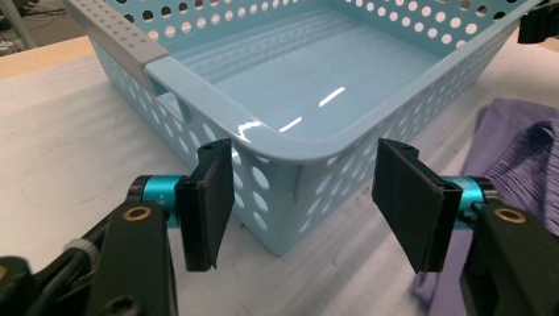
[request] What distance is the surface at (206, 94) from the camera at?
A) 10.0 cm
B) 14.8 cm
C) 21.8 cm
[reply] A
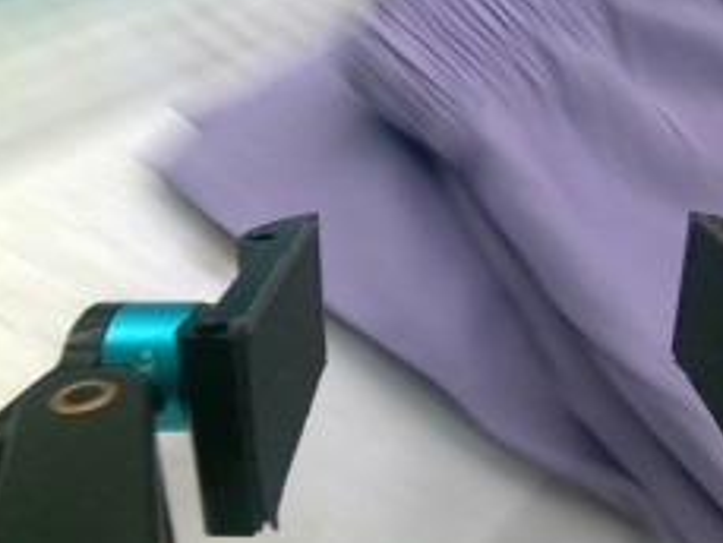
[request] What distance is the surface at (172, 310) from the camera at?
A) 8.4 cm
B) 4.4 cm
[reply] A
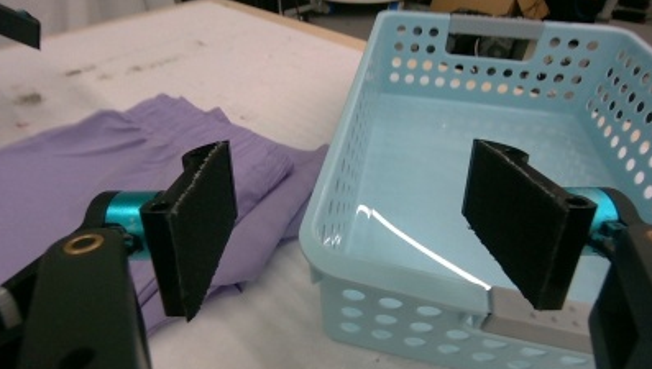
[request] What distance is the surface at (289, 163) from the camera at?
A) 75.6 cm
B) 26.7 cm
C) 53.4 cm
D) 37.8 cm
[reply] B
